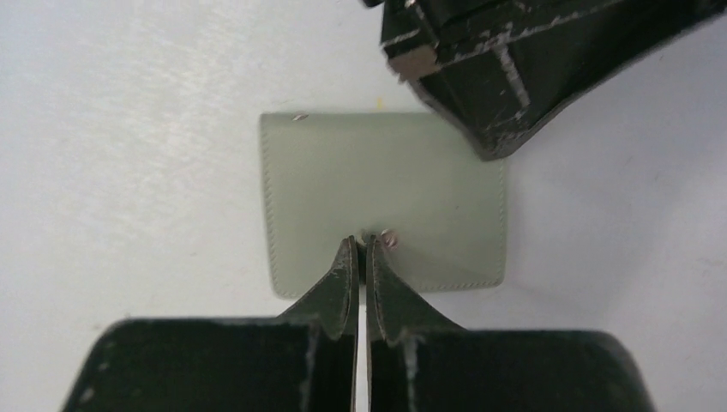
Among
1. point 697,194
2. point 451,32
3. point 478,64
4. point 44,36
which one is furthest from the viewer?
point 697,194

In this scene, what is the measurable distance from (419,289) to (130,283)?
135mm

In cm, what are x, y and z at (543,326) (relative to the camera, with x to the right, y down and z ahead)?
(9.0, 6.1, 18.6)

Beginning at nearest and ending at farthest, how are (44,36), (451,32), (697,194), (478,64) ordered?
(451,32) → (478,64) → (44,36) → (697,194)

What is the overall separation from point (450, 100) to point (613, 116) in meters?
0.103

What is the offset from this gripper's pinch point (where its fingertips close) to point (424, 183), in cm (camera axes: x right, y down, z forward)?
(2.7, -2.7, 1.4)

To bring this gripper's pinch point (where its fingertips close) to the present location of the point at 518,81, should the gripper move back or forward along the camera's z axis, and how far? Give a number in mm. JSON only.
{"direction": "back", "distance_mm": 41}

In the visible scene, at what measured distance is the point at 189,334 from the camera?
0.032 m

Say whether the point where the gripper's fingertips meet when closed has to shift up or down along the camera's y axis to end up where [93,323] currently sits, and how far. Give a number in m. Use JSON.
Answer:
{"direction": "down", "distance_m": 0.039}

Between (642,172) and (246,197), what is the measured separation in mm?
185

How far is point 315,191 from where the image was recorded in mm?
163

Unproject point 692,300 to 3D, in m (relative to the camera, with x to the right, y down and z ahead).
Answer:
(0.168, 0.049, 0.188)

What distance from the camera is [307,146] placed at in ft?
0.522

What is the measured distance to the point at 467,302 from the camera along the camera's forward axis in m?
0.181

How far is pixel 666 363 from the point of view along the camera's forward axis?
0.195 m

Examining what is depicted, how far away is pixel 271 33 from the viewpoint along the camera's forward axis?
15.3cm

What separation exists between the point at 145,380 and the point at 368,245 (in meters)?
0.108

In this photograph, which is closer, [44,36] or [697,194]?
[44,36]

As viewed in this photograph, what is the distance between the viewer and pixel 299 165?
160 mm

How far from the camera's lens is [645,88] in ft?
0.542

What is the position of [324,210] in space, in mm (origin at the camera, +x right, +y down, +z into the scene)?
(-19, 2, 164)

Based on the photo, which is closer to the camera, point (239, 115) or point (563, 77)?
point (563, 77)

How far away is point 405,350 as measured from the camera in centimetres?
3.5

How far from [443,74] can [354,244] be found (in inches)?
2.66

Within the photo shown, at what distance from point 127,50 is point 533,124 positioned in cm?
16.3

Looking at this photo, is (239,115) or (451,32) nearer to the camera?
(451,32)

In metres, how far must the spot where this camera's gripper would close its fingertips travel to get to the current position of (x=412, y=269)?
0.033
